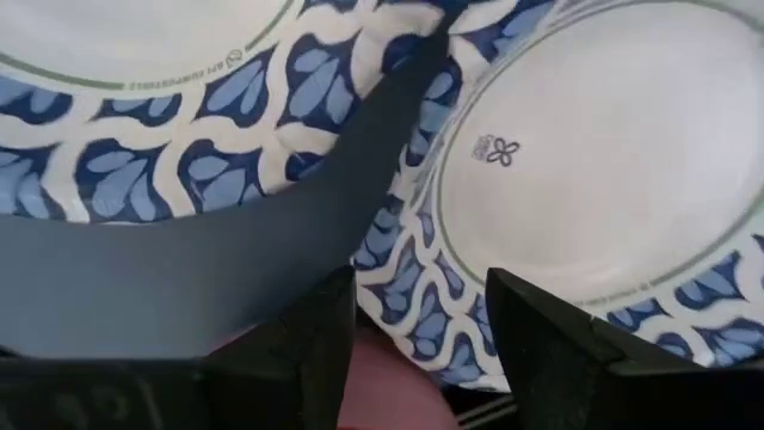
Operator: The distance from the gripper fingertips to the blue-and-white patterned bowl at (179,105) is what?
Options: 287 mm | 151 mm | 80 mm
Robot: 80 mm
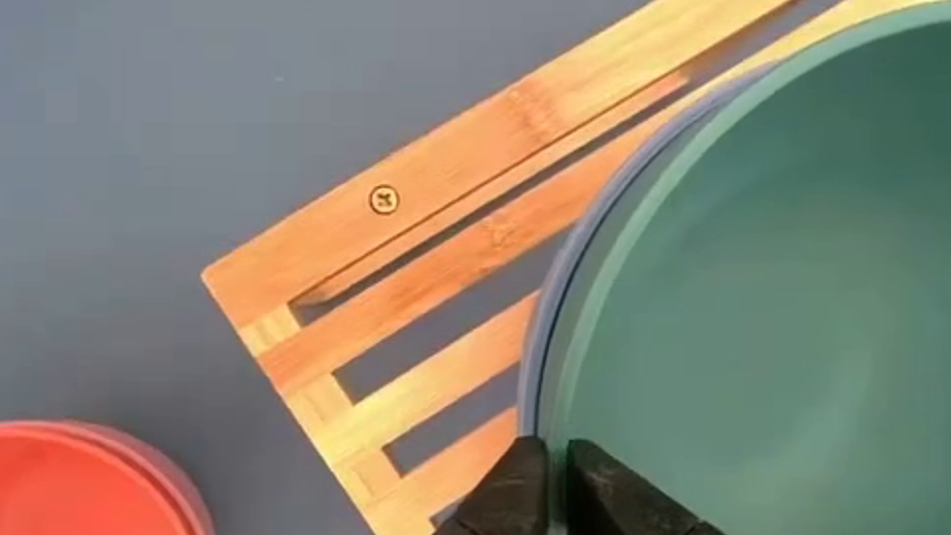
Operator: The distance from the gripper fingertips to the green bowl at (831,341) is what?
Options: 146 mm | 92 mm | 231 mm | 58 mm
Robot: 92 mm
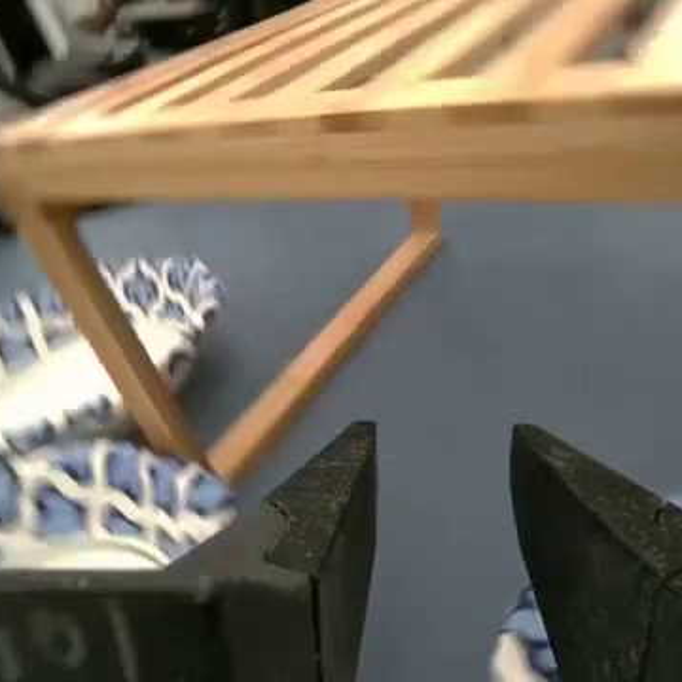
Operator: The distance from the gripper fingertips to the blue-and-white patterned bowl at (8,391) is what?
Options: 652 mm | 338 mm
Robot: 338 mm
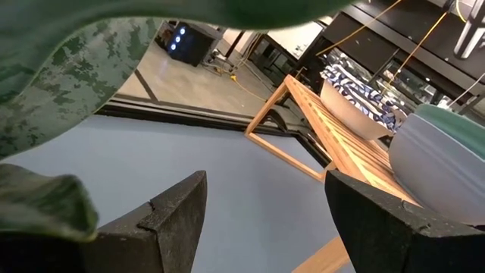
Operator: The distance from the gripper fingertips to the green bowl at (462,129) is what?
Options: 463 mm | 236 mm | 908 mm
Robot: 236 mm
